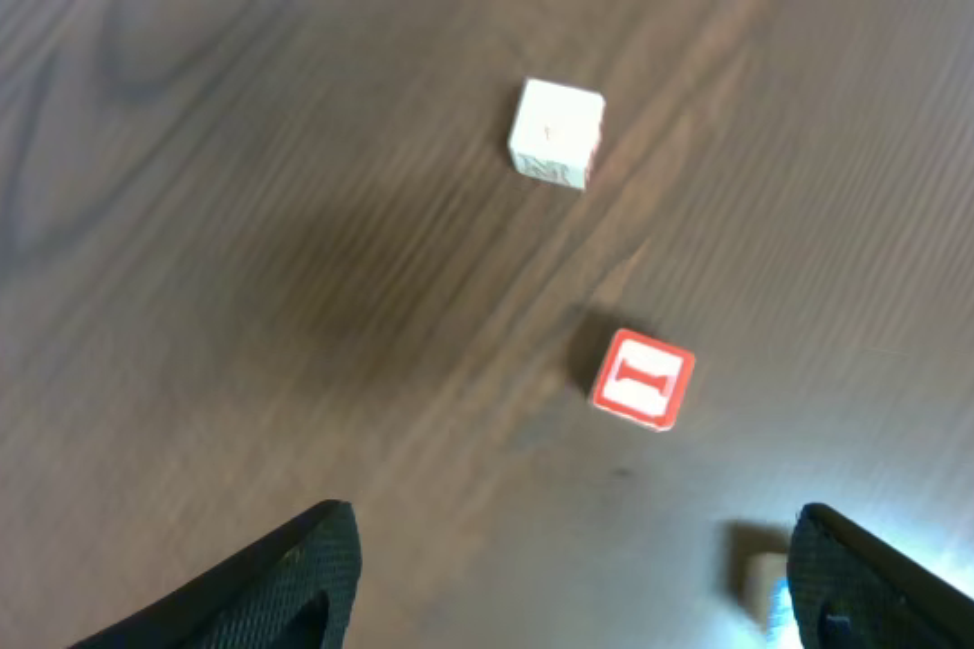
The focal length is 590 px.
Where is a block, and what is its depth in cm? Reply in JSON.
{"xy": [554, 141], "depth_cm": 22.5}
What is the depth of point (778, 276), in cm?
24.5
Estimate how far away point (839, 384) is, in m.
0.239
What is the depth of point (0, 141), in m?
0.265
